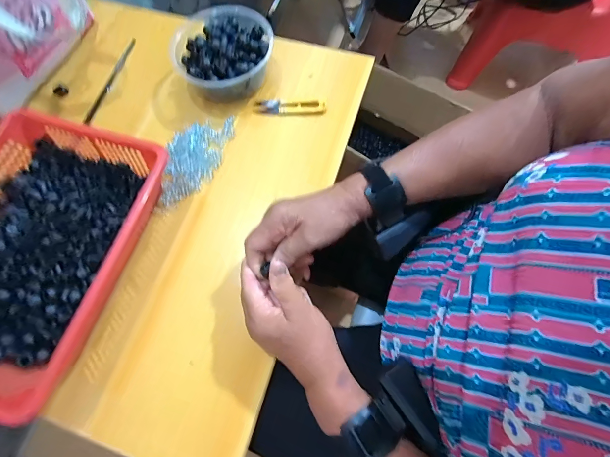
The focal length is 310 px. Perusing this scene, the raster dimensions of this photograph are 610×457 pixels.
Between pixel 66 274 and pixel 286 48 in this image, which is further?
pixel 286 48

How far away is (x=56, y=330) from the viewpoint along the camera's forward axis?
0.34 metres

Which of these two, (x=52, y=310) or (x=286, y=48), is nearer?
(x=52, y=310)

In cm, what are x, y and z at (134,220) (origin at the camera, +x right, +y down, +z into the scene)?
(-21.4, -1.0, 38.5)

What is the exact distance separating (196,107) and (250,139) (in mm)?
95

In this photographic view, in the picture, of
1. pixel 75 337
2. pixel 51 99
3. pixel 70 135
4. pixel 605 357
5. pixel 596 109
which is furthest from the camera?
pixel 51 99

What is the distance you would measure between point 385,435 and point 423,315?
0.349 ft

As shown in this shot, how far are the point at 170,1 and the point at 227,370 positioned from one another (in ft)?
3.11

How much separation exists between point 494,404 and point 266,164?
40.1cm

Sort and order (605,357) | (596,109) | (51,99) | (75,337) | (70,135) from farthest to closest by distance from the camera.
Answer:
(51,99), (70,135), (75,337), (596,109), (605,357)

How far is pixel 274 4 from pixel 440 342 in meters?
1.26

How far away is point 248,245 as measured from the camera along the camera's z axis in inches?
12.59

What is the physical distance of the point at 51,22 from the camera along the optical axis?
1.445 ft

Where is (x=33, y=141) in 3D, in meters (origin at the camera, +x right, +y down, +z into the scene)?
(-0.353, -0.113, 0.399)

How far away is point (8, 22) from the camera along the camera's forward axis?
1.176 feet

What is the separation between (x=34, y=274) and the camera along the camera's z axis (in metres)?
0.35

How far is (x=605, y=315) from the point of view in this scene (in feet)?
0.53

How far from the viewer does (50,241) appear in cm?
36.4

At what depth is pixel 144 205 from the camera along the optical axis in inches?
15.15

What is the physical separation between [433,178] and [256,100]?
0.965 feet

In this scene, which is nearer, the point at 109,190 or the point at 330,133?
the point at 109,190

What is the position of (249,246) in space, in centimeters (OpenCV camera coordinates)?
(-5.8, 1.8, 31.9)

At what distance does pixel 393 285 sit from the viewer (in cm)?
35.6
